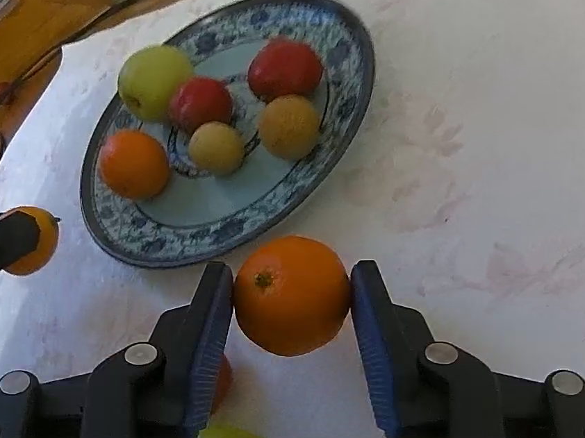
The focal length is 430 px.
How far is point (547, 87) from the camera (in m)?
0.155
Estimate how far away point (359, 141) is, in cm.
18.4
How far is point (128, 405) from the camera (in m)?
0.062
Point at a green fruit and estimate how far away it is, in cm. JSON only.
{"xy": [152, 74], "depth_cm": 21.5}
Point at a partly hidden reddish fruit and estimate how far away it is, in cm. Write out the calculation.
Position in the image: (287, 68)
Endpoints: (248, 73), (321, 62)
Span in the image = √((321 − 248)² + (73 − 62)²) = 74 px
Actual span ≈ 3.4 cm
Depth = focal length × actual span / span in the image = 430 × 3.4 / 74 = 19.8 cm
